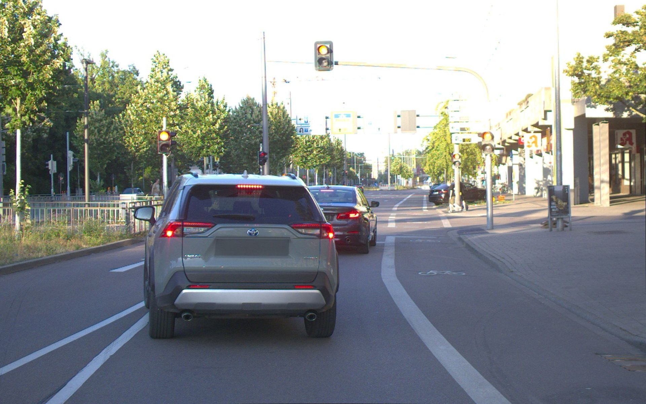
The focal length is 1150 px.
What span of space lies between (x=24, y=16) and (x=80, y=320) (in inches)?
585

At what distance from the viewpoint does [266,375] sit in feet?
31.2

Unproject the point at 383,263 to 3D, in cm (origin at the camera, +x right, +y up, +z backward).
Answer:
(122, -126, -2240)

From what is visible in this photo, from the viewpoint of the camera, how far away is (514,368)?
10093 millimetres

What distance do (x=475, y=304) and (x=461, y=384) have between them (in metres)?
6.06

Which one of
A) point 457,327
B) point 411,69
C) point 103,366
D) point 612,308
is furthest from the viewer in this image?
point 411,69

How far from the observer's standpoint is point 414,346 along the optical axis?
1149 cm

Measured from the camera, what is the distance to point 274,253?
10.6 metres

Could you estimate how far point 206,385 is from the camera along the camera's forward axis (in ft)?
29.9

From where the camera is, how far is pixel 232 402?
27.3ft

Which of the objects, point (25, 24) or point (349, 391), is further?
point (25, 24)

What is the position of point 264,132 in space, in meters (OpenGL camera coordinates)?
(-3.54, 4.09, -72.07)

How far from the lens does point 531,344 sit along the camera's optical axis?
11.7 m

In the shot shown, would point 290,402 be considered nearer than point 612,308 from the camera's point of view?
Yes

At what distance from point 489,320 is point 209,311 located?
173 inches

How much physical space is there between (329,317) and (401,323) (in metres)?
2.77

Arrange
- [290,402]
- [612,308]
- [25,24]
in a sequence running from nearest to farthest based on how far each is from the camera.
[290,402], [612,308], [25,24]

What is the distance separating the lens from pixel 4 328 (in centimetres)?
1229

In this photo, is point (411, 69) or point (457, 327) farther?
point (411, 69)

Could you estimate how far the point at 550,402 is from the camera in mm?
8500

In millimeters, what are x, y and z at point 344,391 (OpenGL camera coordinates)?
(180, -1484, -8926)

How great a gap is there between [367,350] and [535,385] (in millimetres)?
2259

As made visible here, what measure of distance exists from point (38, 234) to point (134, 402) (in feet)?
62.5
